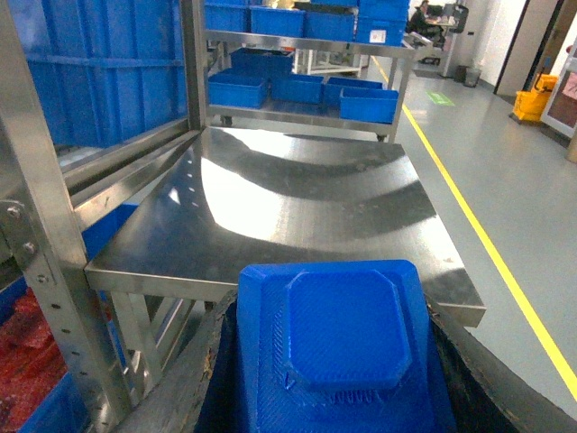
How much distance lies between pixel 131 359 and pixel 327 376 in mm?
656

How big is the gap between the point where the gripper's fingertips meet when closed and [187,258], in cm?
46.3

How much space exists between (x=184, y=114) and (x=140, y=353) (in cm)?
69.4

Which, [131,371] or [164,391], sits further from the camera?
[131,371]

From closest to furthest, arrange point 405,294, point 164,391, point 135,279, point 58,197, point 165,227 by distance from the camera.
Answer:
1. point 164,391
2. point 405,294
3. point 58,197
4. point 135,279
5. point 165,227

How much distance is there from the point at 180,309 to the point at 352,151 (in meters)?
0.72

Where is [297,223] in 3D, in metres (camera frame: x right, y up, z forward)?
(-0.001, 0.003, 0.639)

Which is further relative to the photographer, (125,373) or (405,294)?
(125,373)

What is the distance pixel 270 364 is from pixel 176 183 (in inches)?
28.17

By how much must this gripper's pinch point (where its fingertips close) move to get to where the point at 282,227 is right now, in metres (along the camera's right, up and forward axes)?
(-0.034, 0.018, 0.523)

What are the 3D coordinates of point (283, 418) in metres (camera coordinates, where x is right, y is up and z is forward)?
(-0.003, -0.038, 0.071)

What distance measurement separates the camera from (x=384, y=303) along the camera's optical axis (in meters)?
0.08

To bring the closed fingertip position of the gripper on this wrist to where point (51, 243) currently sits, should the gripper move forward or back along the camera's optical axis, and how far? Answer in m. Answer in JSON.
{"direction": "forward", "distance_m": 0.333}

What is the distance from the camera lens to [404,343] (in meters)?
0.07

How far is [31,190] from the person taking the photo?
1.290 ft

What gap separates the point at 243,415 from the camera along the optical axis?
74 mm

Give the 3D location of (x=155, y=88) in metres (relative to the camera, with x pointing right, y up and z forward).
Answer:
(-0.344, 0.331, 0.881)

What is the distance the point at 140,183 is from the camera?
0.68 metres

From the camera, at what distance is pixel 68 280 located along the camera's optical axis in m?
0.47

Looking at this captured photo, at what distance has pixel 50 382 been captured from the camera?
2.454ft

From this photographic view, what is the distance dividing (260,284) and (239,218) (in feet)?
1.84

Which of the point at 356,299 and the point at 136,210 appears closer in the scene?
the point at 356,299

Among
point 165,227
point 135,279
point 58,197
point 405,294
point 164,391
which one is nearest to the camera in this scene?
point 164,391

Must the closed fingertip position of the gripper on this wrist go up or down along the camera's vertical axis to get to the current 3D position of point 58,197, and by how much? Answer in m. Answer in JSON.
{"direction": "up", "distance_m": 0.056}

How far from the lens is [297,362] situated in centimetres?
7.2

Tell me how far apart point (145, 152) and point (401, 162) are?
1.979ft

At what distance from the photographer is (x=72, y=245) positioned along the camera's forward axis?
1.534 feet
